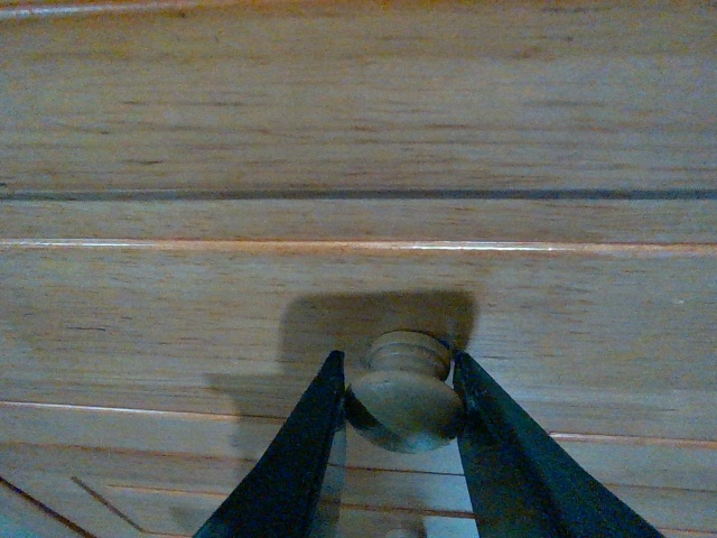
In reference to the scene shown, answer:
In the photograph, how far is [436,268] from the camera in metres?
0.084

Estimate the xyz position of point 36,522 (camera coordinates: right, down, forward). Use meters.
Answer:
(-0.171, 0.131, 0.235)

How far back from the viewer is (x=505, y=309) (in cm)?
9.0

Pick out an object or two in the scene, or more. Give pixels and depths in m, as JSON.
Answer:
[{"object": "drawer", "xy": [169, 315], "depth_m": 0.102}]

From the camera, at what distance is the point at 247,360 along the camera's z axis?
0.112 metres

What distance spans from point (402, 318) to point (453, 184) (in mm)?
34

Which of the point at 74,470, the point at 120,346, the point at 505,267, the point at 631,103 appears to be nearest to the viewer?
the point at 631,103

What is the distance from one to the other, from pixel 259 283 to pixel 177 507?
0.163 meters

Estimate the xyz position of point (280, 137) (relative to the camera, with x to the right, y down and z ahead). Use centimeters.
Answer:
(-1.2, -2.1, 6.9)

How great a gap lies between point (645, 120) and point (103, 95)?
7.9 centimetres

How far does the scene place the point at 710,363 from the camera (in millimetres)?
96

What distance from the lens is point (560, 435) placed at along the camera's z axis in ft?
0.410

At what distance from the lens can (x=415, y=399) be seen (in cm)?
8.6

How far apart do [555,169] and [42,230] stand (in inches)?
3.71

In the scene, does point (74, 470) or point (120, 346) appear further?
point (74, 470)

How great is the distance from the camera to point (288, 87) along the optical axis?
64mm

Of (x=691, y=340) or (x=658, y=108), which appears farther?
(x=691, y=340)

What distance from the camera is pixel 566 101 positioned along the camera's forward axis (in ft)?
0.202
